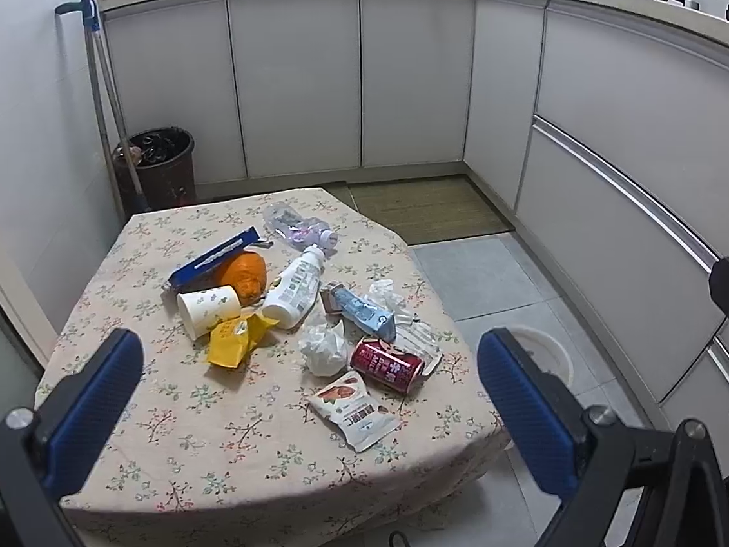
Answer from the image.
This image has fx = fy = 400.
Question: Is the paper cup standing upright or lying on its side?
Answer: The paper cup is lying on its side.

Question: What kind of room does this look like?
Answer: A kitchen

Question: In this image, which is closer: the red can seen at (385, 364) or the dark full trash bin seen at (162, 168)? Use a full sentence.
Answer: Comparing the red can seen at (385, 364) with the dark full trash bin seen at (162, 168), the nearer to the camera is the red can.

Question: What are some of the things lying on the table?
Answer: Paper cup, soda can, white bottle, crumpled tissue, yellow wrapper, orange item, blue boxes

